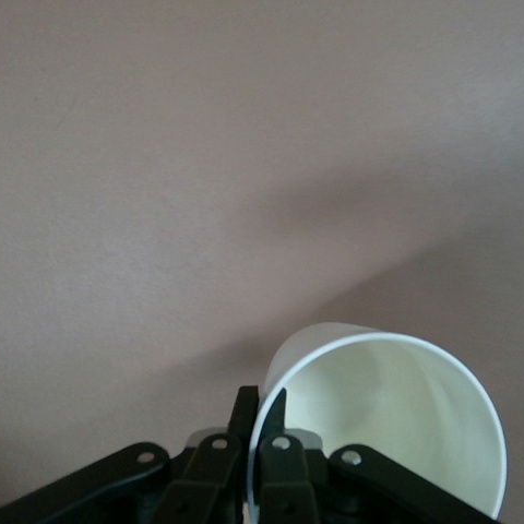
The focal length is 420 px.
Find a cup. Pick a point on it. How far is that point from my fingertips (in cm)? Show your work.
Where the fingertips would meet: at (260, 426), depth ≈ 16.4 cm
Cup: at (389, 392), depth ≈ 19.9 cm
Ahead = object depth - fingertip depth = 19.9 - 16.4 = 3.5 cm
Right of the fingertips ≈ 5.8 cm
Down from the fingertips ≈ -0.3 cm
Distance = √(ahead² + right² + down²) = √(3.5² + 5.8² + (-0.3)²) = 6.8 cm
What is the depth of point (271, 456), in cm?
11.4
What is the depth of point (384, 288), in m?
0.256
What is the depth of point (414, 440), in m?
0.176
